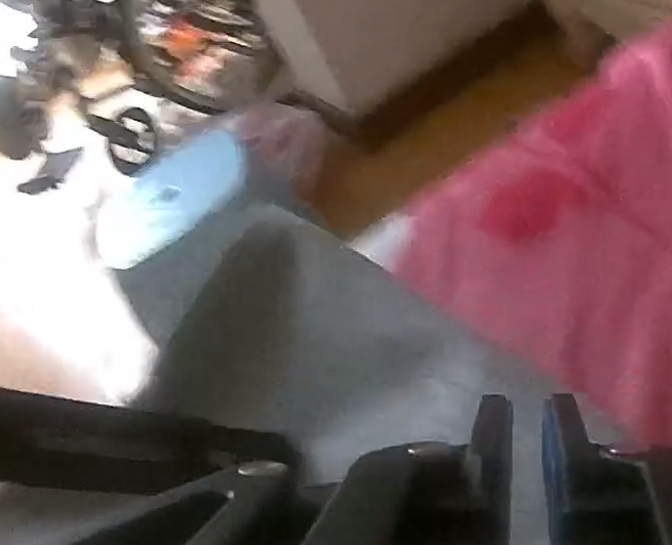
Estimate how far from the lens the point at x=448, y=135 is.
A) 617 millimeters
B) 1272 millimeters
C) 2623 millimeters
B)
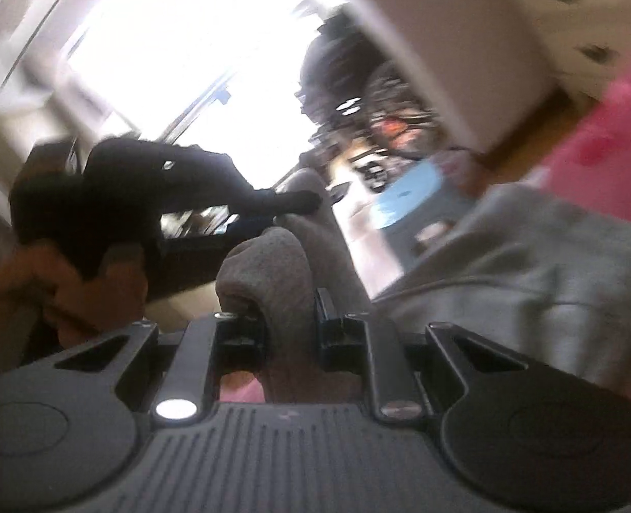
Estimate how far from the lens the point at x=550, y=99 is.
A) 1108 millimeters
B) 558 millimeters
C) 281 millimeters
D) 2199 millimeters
A)
